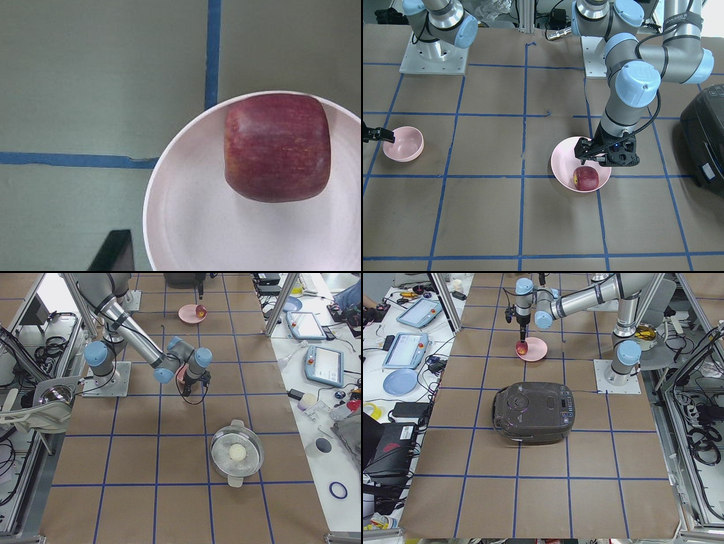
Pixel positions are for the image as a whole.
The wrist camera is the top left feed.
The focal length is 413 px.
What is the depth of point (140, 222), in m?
0.336
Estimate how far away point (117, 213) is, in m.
0.334
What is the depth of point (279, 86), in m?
0.320
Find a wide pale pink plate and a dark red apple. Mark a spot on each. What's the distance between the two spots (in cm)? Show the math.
Wide pale pink plate: pixel (273, 266), depth ≈ 33.5 cm
Dark red apple: pixel (278, 146), depth ≈ 24.4 cm
Difference across the image ≈ 9.9 cm
Depth difference = 33.5 − 24.4 = 9.1 cm
Straight-line distance = √(difference across the image² + depth difference²) = √(9.9² + 9.1²) = 13.4 cm
